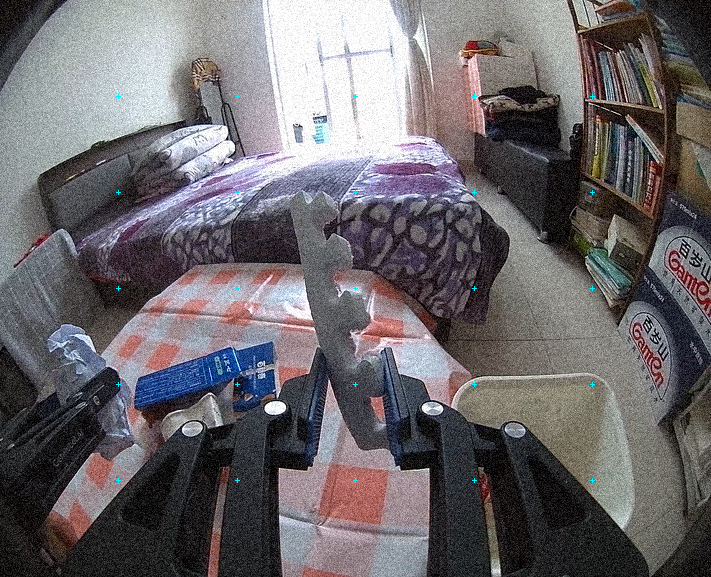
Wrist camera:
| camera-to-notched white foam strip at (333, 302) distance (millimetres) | 114 |
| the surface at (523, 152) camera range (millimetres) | 998 |
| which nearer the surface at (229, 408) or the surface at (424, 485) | surface at (424, 485) |
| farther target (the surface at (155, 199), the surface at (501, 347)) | surface at (155, 199) |
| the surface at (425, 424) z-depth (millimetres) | 73 |
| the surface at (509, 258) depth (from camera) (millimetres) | 938 |
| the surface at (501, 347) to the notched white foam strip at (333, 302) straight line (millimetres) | 650 |
